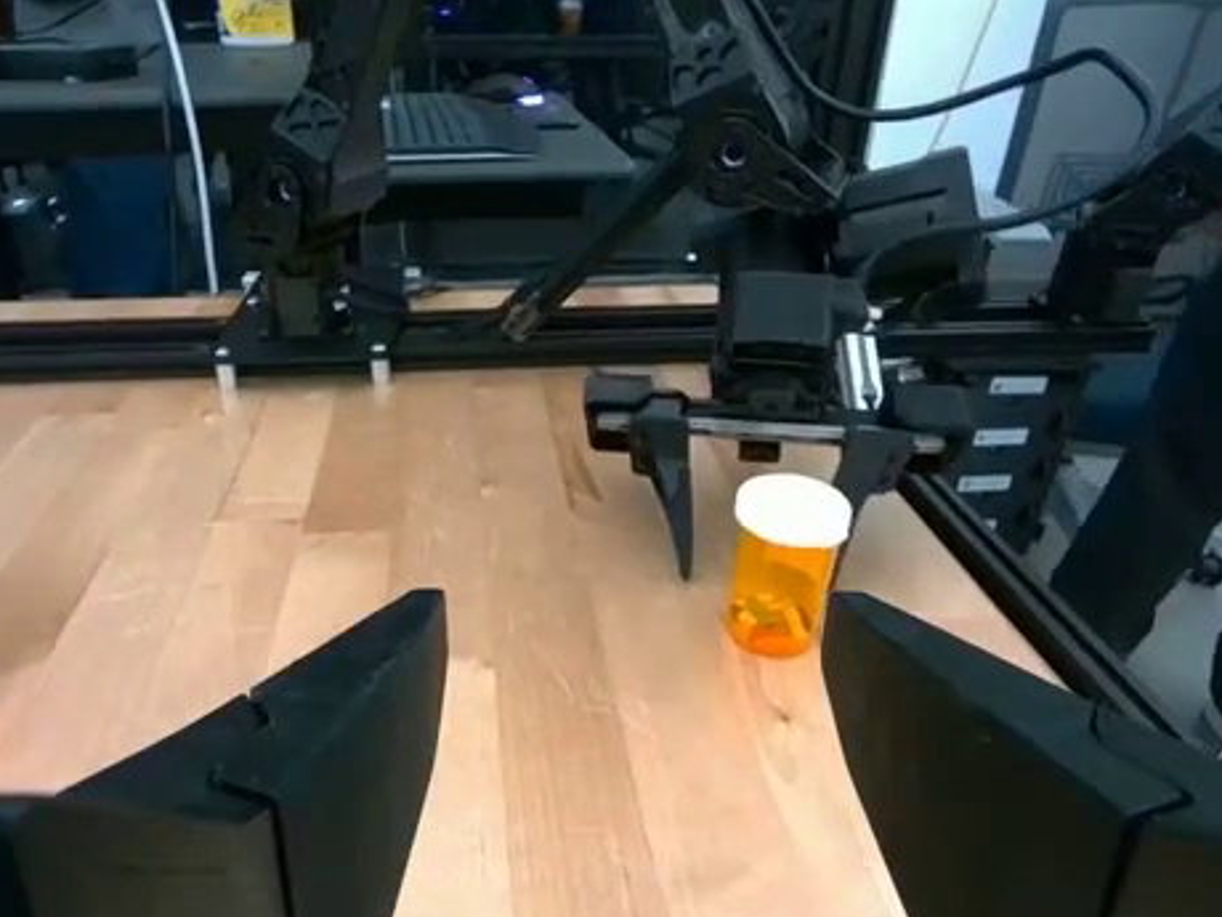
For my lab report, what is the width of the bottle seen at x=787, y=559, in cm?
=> 4.1 cm
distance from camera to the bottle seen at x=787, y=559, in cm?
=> 34.2 cm
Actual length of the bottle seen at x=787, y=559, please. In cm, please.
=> 7.8 cm
